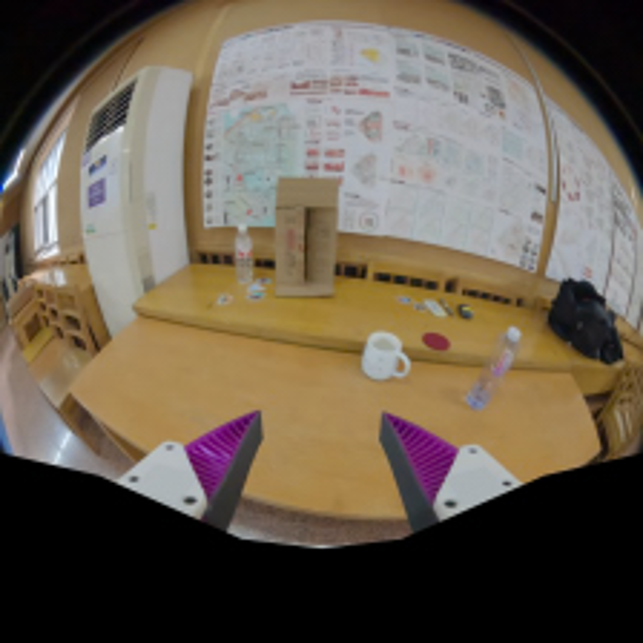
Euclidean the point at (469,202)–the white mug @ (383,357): 0.79m
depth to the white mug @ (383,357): 0.58m
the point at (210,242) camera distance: 1.14m
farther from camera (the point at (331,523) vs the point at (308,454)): the point at (331,523)
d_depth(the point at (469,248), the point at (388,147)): 0.14m
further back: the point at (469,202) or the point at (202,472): the point at (469,202)
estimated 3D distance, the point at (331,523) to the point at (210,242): 1.47m
